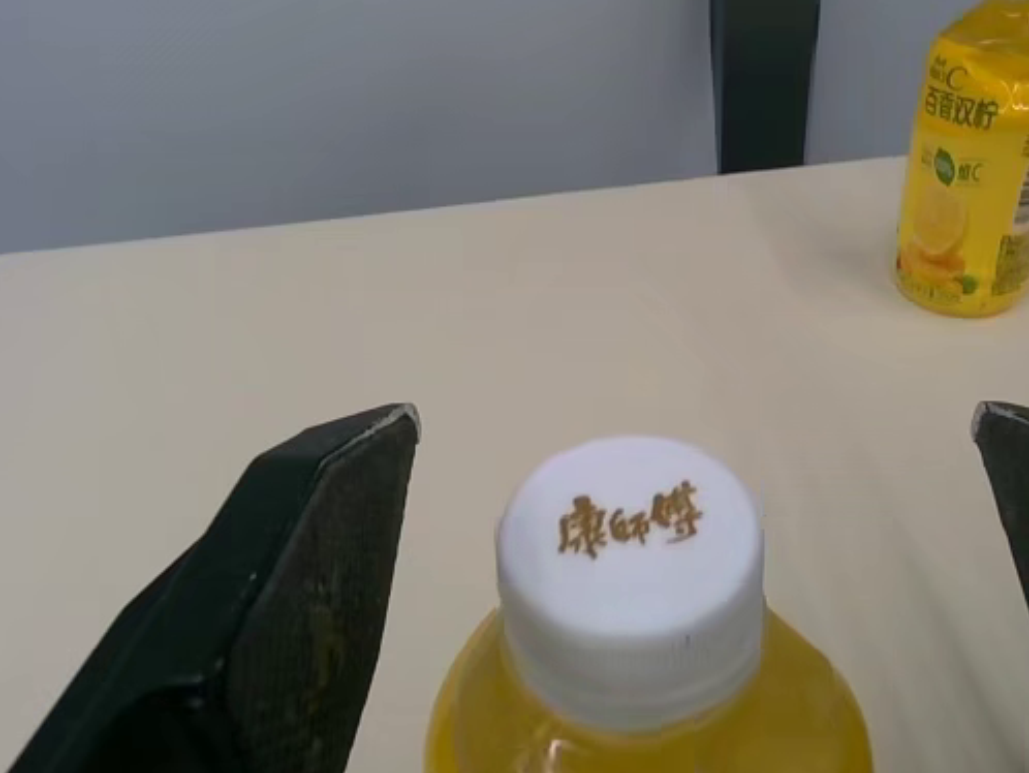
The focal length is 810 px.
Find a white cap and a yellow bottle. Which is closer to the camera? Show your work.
White cap: pixel (631, 538), depth: about 8.3 cm
Yellow bottle: pixel (1011, 63), depth: about 30.2 cm
Depths: 8.3 < 30.2
Closer to the camera: white cap
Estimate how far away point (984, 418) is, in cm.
10.2
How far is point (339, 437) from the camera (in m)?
0.086
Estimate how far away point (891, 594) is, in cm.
24.8
